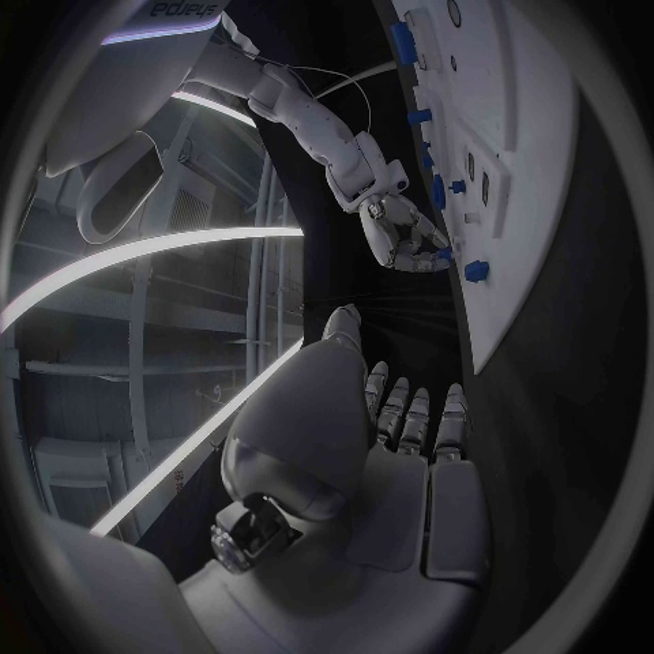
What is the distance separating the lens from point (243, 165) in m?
2.201

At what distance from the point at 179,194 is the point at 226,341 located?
1.535m

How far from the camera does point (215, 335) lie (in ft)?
6.198

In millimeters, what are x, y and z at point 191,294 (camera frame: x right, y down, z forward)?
(-1486, -287, 1642)

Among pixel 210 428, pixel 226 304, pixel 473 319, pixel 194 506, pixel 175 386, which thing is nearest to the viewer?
pixel 473 319

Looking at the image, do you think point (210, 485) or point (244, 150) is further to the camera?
point (244, 150)

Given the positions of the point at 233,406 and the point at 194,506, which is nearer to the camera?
the point at 194,506

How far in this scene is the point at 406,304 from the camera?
1.009m

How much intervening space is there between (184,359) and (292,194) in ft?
5.592

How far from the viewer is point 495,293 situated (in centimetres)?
11.6

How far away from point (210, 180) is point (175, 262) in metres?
1.074

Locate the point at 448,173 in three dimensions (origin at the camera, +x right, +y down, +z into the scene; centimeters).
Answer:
(16.1, -17.0, 19.0)

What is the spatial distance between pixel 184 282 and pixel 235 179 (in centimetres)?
143.4

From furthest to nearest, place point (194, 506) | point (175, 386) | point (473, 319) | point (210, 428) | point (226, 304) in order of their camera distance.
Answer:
point (226, 304) > point (175, 386) > point (210, 428) > point (194, 506) > point (473, 319)

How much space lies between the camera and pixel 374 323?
108.8cm

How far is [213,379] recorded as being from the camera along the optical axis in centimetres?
187.1

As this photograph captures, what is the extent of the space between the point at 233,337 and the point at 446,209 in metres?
2.270

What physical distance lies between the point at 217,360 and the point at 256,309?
66.1cm

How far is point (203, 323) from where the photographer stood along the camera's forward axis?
1.648 metres

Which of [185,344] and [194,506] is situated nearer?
[194,506]

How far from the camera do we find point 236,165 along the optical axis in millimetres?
2107

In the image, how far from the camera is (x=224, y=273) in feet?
6.393

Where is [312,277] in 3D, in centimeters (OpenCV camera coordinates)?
(-15.9, -34.9, 155.6)
